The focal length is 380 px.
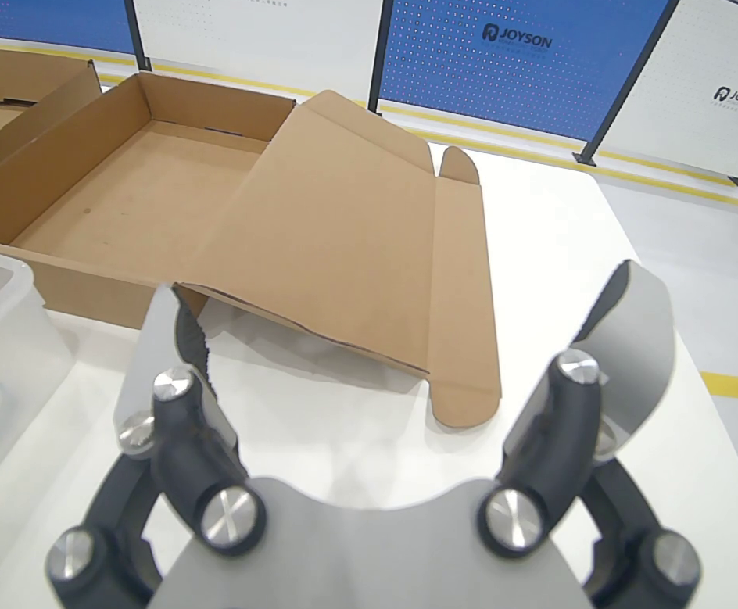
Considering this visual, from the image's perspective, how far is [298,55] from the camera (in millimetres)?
2123

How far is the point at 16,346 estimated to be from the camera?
0.216 m

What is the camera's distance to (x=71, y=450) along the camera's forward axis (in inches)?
9.79

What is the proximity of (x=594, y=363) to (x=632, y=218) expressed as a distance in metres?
2.458

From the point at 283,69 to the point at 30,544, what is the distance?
258.2 cm

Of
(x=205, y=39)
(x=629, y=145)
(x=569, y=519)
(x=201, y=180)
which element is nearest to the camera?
(x=569, y=519)

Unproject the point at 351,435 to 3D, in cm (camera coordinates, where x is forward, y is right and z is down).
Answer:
(28.1, -1.2, 9.5)

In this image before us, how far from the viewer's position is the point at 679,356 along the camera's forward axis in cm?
36.6

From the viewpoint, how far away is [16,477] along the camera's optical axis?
234 millimetres

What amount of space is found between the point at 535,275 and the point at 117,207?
0.458 meters

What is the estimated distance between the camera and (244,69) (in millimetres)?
2229

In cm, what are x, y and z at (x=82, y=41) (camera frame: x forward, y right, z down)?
(216.2, -185.9, -168.1)

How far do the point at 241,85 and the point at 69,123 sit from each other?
2344 mm

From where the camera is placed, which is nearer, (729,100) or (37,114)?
(37,114)

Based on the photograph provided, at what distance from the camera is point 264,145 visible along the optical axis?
48.5 centimetres

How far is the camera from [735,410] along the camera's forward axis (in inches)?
52.23

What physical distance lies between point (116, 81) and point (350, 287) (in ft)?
9.219

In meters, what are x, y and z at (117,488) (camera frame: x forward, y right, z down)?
(0.079, -0.052, 0.038)

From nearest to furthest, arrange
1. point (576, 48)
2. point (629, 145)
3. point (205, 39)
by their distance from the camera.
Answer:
1. point (576, 48)
2. point (205, 39)
3. point (629, 145)

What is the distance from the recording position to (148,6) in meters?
1.976

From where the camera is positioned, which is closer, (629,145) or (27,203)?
(27,203)

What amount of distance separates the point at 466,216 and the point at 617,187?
92.26 inches

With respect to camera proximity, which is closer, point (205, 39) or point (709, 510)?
point (709, 510)
